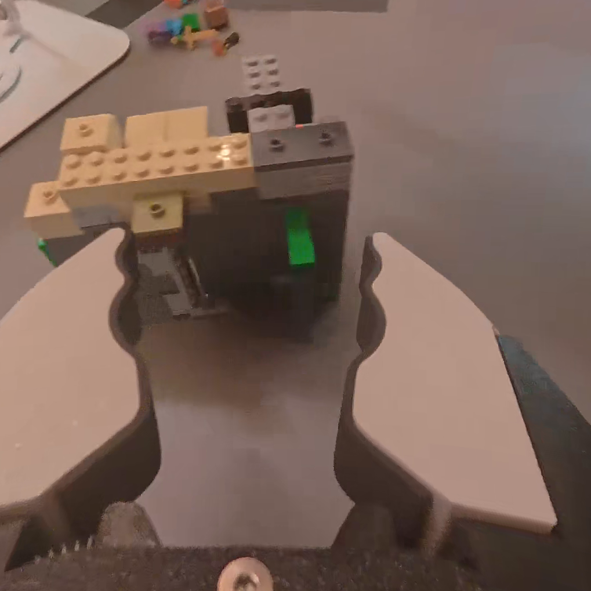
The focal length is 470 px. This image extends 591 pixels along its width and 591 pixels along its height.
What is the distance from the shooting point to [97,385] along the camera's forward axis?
2.96 inches

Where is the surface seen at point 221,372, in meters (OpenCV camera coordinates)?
(-0.036, 0.035, 0.214)

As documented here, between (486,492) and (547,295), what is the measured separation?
0.19 meters

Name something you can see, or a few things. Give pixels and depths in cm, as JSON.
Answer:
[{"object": "small grey plate", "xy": [260, 72], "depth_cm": 19.2}]

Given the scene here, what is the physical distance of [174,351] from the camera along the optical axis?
219 millimetres

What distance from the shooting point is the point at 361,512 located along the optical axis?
6.3cm

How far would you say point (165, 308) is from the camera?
0.21 metres

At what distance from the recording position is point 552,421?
0.08 m

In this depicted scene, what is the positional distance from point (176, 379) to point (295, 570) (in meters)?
0.17

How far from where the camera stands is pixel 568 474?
71 mm

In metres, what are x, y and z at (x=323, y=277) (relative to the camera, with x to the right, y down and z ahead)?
(0.011, -0.009, 0.210)

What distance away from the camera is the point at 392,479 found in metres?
0.07

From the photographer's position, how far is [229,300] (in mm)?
222
